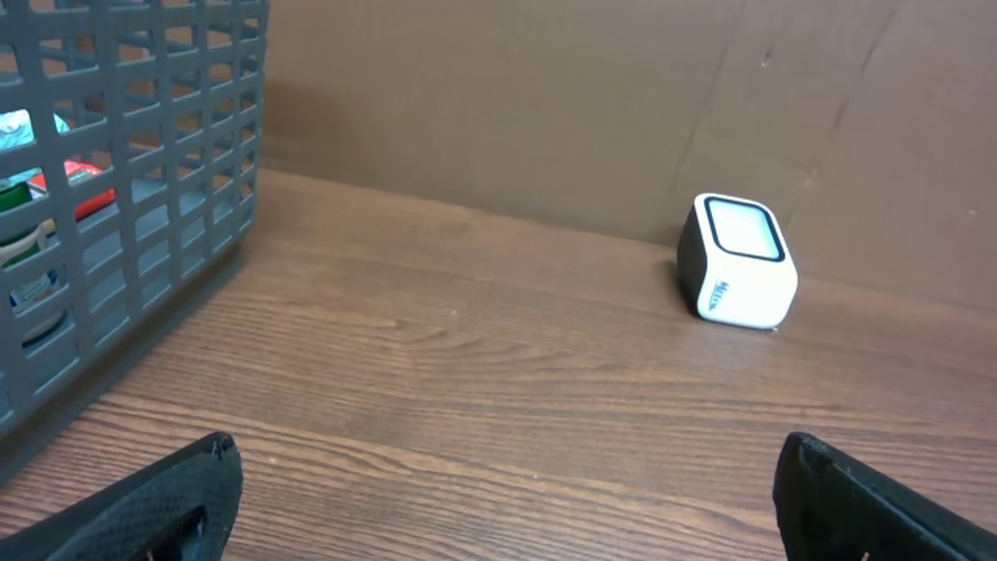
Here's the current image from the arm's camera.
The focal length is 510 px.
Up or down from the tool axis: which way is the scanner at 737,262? down
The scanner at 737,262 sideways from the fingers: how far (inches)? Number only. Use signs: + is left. -8.6
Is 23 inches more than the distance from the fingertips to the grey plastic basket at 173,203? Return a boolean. true
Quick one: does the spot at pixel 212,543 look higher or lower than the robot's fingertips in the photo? lower
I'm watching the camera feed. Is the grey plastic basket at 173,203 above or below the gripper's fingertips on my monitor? above
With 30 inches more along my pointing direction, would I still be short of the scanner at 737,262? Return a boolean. false
